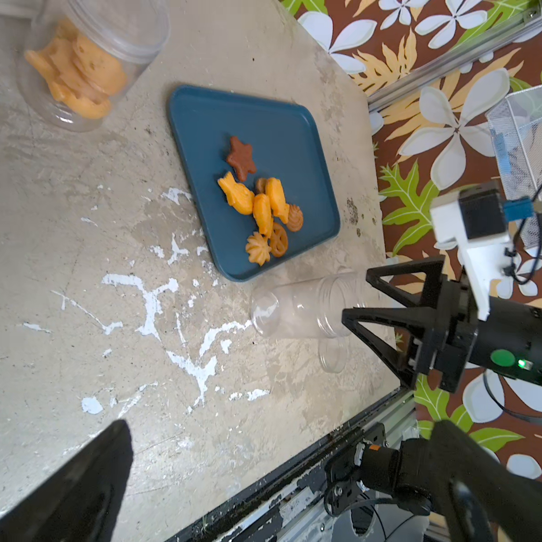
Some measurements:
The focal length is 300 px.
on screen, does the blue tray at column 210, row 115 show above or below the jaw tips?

above

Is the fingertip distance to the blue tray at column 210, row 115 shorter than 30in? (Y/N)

Y

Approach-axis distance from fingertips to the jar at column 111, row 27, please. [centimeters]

15.7

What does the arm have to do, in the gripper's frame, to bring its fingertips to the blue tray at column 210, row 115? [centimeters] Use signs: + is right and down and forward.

-8.9, -7.6, 35.5

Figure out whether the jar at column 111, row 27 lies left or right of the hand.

left

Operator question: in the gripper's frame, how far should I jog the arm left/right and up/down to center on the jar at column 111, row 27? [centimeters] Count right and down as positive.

-10.1, -12.6

